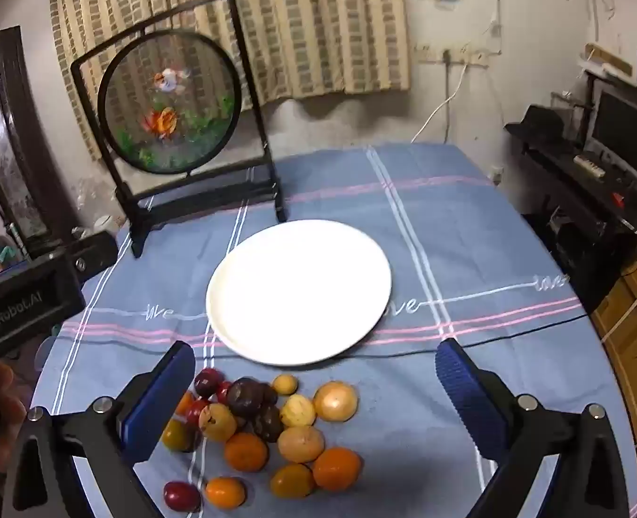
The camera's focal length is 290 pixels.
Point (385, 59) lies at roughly 823 mm from the camera.
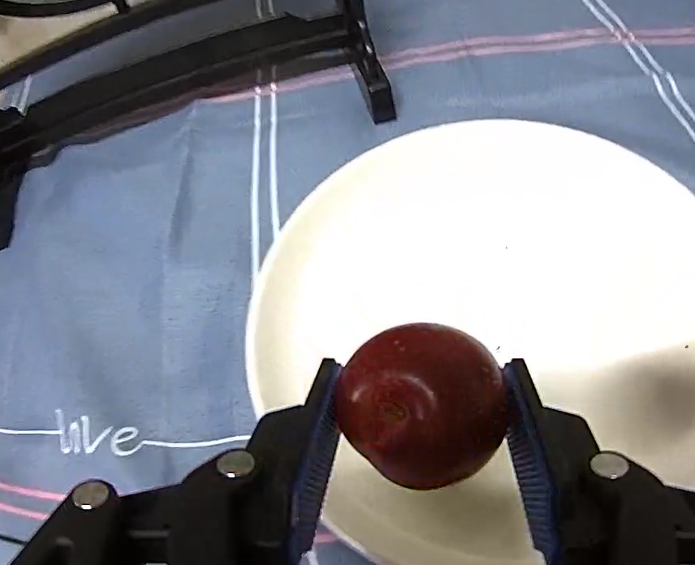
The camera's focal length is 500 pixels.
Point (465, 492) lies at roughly 200 mm from the camera.
